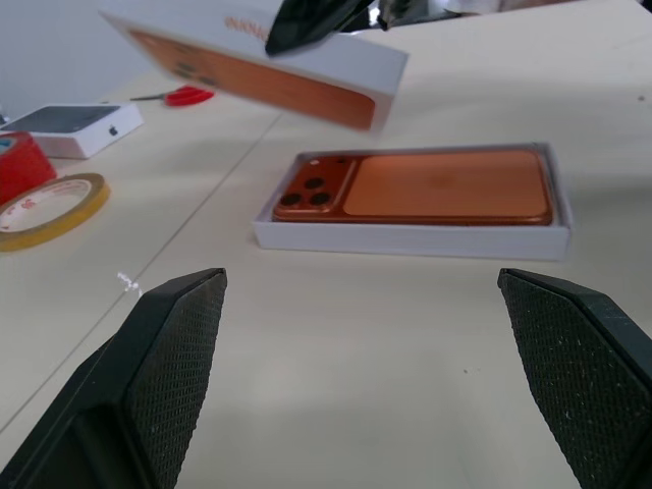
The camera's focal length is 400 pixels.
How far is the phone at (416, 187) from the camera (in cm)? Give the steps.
True span ≈ 15.5 cm
Edges: (286, 187), (548, 187)
Span in the image = 548 - 286 = 262 px
Distance = focal length × true span / span in the image = 400 × 15.5 / 262 = 23.7 cm
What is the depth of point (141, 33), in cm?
22.9
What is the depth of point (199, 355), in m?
0.082
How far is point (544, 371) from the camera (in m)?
0.082
